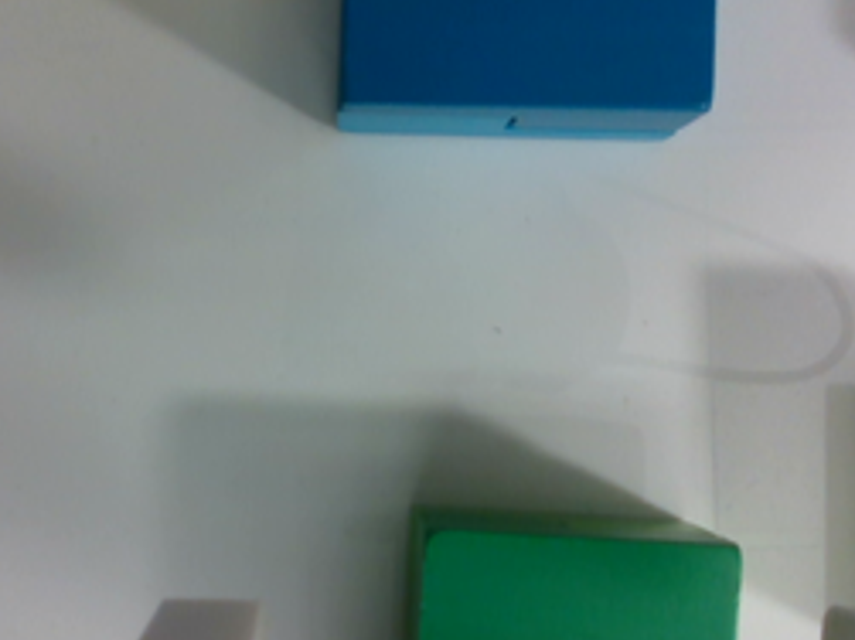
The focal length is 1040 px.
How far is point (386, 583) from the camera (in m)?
0.228
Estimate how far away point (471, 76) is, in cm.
19.9
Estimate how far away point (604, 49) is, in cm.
19.9
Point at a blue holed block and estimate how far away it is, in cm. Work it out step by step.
Position in the image: (468, 42)
Endpoints: (345, 44), (713, 44)
Size in pixels = 713 − 345 = 368 px
Actual size ≈ 6.9 cm
Depth = focal length × actual size / size in pixels = 1040 × 6.9 / 368 = 19.5 cm
